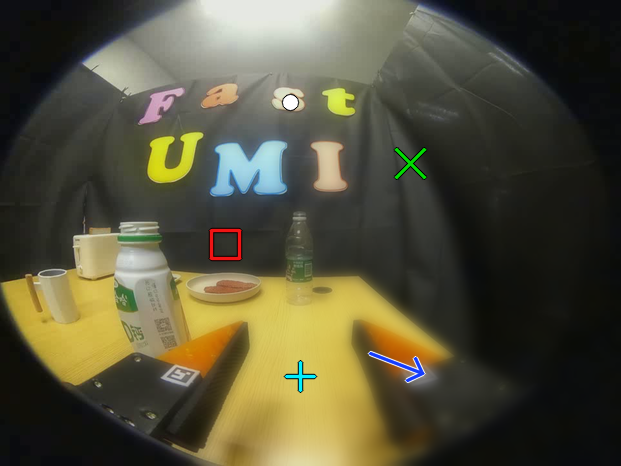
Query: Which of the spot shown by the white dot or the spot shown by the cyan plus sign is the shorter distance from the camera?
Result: The spot shown by the cyan plus sign
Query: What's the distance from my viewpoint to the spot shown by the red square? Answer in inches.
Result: 34.7 inches
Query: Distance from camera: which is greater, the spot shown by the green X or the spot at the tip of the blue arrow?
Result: The spot shown by the green X
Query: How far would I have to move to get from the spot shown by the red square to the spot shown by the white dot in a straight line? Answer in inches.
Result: 36.4 inches
